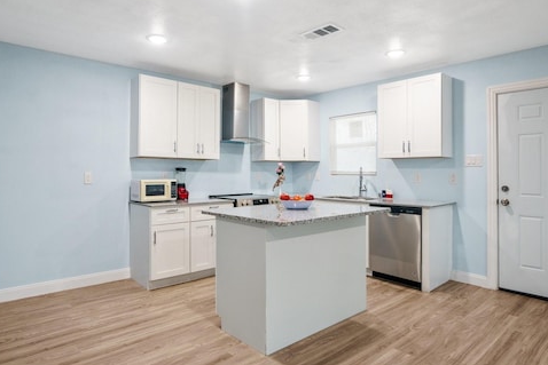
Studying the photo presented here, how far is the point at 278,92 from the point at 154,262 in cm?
318

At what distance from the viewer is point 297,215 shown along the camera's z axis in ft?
8.32

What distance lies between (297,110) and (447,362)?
3833mm

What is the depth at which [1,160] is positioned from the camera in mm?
3339

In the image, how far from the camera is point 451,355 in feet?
8.20

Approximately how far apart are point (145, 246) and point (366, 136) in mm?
3247

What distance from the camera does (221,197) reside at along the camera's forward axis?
470cm

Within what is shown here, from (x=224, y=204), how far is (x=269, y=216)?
1.93 metres

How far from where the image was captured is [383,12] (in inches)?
108

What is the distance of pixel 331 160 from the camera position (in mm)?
5438

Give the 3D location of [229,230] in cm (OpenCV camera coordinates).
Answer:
(-34, 36, 270)

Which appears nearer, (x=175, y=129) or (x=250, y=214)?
(x=250, y=214)

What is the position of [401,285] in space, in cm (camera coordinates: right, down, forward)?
(141, 114, 403)

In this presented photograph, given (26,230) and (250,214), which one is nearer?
(250,214)

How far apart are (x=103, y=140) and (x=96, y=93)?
1.75 ft

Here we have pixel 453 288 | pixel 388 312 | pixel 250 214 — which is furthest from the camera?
pixel 453 288

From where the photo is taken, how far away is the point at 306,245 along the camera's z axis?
2621 millimetres

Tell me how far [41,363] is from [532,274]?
431 cm

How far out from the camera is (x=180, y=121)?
4.26m

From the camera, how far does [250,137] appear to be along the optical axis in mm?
4935

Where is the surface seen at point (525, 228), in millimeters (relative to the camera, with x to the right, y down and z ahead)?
(2538, 456, 3673)

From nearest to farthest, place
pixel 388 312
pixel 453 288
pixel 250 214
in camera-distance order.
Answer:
1. pixel 250 214
2. pixel 388 312
3. pixel 453 288

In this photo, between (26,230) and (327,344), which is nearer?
(327,344)
